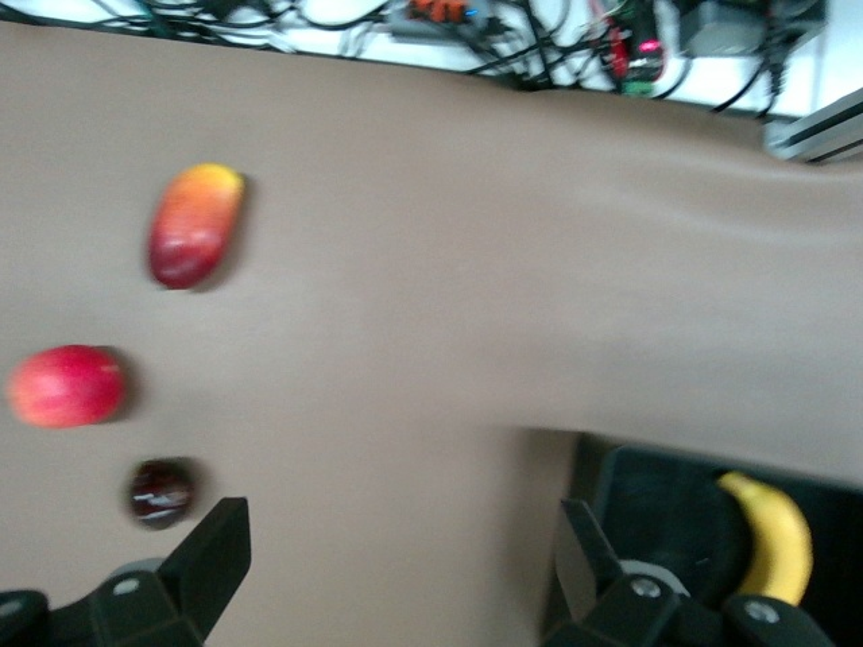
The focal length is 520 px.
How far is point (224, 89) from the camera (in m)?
0.503
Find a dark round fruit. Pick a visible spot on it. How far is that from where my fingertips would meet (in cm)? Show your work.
Where the fingertips would meet: pixel (403, 526), depth ≈ 16.4 cm
Dark round fruit: pixel (162, 491), depth ≈ 45.7 cm
Ahead = object depth - fingertip depth = 45.7 - 16.4 = 29.3 cm
Right of the fingertips ≈ -23.0 cm
Down from the fingertips ≈ 8.1 cm
Distance = √(ahead² + right² + down²) = √(29.3² + (-23.0)² + 8.1²) = 38.1 cm
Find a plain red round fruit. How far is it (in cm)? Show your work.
Location: (65, 384)
Edges: (67, 345), (67, 427)
Span in pixels = 427 - 345 = 82 px
True span ≈ 7.1 cm
Depth = focal length × true span / span in pixels = 520 × 7.1 / 82 = 45.0 cm
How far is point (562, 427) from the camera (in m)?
0.519
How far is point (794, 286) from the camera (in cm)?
52.9
